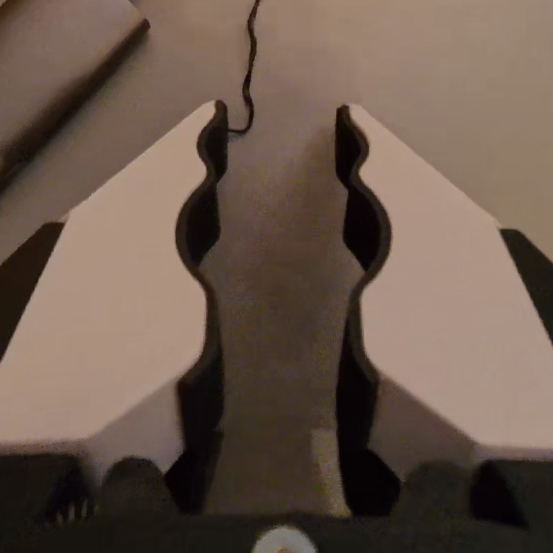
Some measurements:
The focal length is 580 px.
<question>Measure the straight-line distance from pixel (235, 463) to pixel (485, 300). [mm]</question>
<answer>Just about 101 millimetres.</answer>
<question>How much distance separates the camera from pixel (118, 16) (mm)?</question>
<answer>Estimated at 136 millimetres.</answer>
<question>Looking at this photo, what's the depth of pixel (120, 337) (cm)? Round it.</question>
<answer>8 centimetres or so.</answer>
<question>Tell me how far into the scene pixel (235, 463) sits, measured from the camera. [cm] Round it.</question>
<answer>About 16 centimetres from the camera.</answer>
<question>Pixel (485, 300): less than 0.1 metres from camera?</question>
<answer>yes</answer>
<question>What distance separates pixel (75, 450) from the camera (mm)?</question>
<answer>Roughly 67 millimetres from the viewpoint.</answer>
